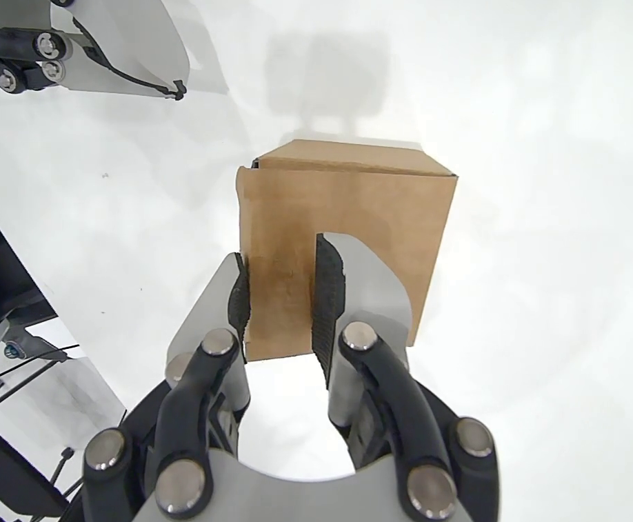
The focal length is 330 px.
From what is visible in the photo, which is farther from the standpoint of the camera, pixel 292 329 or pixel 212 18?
pixel 212 18

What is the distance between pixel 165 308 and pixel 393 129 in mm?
231

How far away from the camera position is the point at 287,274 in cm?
11.9

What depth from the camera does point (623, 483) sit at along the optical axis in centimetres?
28.0

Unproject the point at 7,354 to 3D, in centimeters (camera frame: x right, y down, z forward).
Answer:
(-84.4, 25.4, 85.8)

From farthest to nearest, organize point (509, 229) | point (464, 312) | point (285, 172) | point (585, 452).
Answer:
point (585, 452) > point (464, 312) > point (509, 229) > point (285, 172)

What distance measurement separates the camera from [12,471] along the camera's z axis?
111.5 centimetres

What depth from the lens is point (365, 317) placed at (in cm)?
8.5

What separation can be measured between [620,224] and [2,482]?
1898mm

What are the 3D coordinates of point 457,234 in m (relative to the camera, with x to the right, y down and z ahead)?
(0.093, -0.018, 0.220)

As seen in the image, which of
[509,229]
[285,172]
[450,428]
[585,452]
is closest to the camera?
[450,428]

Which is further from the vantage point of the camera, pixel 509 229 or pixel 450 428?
pixel 509 229

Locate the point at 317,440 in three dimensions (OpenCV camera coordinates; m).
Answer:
(-0.001, 0.176, 0.323)

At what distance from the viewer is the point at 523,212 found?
0.21 meters

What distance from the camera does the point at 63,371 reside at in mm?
1422

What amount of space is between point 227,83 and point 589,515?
502 millimetres

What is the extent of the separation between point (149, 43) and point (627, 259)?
29.4 cm

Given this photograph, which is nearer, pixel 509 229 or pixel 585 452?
pixel 509 229

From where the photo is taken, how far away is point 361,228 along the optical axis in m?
0.12

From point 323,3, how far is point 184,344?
0.19 m

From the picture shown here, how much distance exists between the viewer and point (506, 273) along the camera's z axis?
22.4cm

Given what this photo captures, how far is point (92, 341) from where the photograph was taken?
12.39 inches

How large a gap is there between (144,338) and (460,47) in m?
0.33
